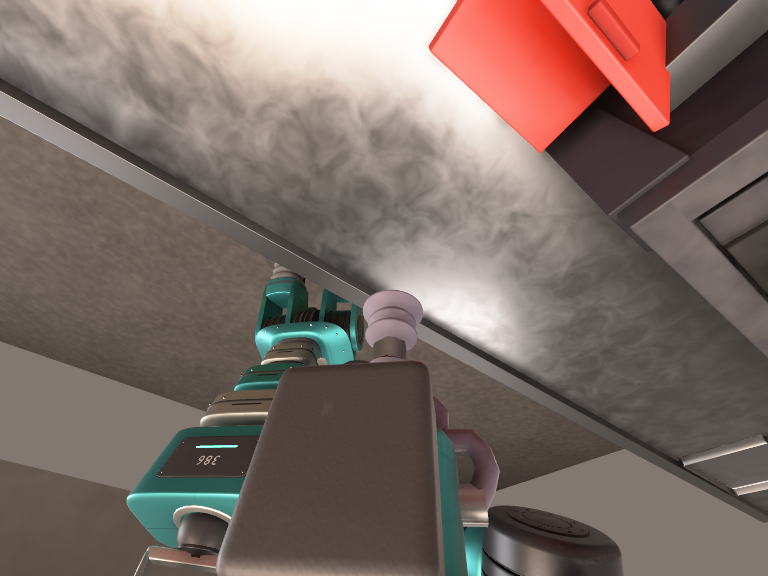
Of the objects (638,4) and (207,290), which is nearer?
(638,4)

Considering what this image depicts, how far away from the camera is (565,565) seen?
20.1cm

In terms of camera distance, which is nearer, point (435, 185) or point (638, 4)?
point (638, 4)

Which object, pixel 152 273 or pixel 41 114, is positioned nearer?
pixel 41 114

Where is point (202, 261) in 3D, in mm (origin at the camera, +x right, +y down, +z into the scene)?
(-973, -142, 1750)

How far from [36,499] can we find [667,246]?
6237 mm

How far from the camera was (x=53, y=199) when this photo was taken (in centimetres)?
155.9

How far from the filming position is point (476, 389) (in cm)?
236.7

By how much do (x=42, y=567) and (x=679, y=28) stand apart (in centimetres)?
622.9

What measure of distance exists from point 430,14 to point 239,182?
351 millimetres

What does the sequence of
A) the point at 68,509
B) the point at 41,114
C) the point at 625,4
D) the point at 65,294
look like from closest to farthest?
the point at 625,4
the point at 41,114
the point at 65,294
the point at 68,509

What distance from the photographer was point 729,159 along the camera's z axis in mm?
246

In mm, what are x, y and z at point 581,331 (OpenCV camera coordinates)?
(418, 92, 691)

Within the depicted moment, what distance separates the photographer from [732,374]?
75.2 cm

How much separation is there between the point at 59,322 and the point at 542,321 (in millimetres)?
2892

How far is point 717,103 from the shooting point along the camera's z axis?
275 mm

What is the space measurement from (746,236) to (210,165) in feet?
2.139

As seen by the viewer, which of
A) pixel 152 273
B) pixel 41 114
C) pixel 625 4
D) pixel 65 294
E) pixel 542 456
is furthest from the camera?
pixel 542 456

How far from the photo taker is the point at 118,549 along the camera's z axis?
13.221 ft

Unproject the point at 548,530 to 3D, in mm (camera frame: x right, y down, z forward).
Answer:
(113, 166, 223)

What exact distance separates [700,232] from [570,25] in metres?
0.207

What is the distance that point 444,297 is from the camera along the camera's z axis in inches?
25.70

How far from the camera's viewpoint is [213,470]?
0.451 meters
